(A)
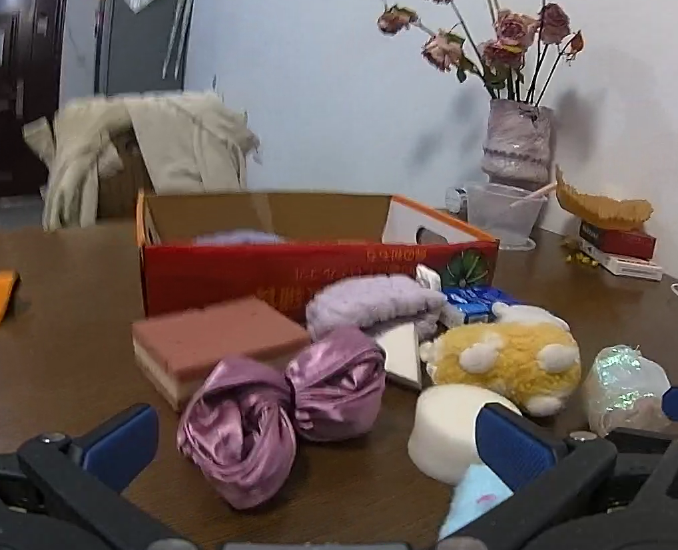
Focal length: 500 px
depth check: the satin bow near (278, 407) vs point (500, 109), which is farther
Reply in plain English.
Point (500, 109) is farther.
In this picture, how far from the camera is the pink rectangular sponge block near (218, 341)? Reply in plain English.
Maybe 299 mm.
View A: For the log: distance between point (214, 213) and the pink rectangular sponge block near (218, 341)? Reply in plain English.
~308 mm
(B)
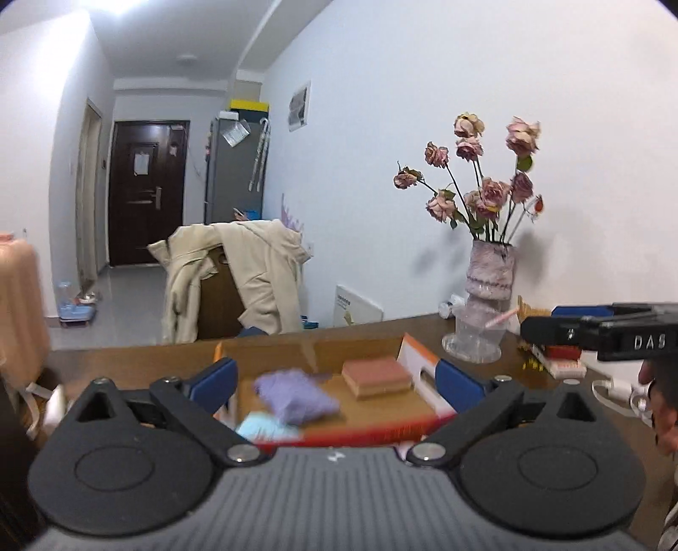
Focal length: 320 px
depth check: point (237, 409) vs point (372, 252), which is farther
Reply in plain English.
It would be point (372, 252).
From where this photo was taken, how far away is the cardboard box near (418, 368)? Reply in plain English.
Maybe 508 mm.
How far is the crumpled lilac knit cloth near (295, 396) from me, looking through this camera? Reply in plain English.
Its depth is about 399 mm.
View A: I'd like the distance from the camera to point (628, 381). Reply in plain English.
The depth is 262 mm.
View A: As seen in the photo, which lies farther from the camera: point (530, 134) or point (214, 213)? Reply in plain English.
I'd go with point (530, 134).
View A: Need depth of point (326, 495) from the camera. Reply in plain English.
227 mm, roughly.
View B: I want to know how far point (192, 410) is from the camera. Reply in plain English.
Somewhere near 74 mm.
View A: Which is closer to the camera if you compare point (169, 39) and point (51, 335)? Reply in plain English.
It's point (51, 335).
